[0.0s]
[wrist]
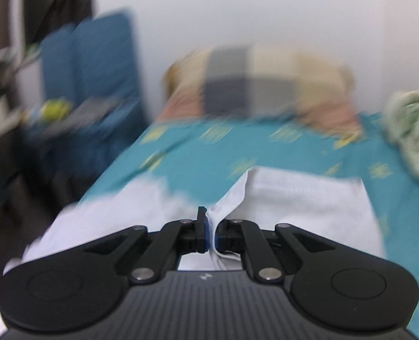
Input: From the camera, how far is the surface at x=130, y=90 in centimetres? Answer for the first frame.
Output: Maybe 105.6 centimeters.
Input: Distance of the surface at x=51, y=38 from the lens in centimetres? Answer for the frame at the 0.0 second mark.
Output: I'd estimate 87.2 centimeters.
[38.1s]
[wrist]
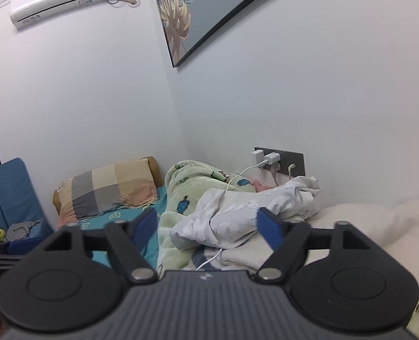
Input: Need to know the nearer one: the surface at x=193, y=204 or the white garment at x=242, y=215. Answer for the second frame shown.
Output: Should be the white garment at x=242, y=215.
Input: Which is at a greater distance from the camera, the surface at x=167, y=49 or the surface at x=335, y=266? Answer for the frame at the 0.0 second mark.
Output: The surface at x=167, y=49.
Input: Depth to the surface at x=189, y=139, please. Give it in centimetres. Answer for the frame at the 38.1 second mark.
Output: Close to 157.1 centimeters.
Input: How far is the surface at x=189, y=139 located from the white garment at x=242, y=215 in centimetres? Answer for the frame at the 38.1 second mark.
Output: Roughly 124.6 centimeters in a straight line.
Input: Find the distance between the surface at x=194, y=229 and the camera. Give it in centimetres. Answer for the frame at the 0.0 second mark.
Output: Around 10.4 centimeters.
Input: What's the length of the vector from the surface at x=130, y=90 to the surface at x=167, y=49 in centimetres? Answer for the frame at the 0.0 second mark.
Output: My estimate is 29.7 centimeters.
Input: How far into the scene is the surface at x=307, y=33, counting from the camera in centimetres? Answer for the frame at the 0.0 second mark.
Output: Looks like 79.2 centimeters.
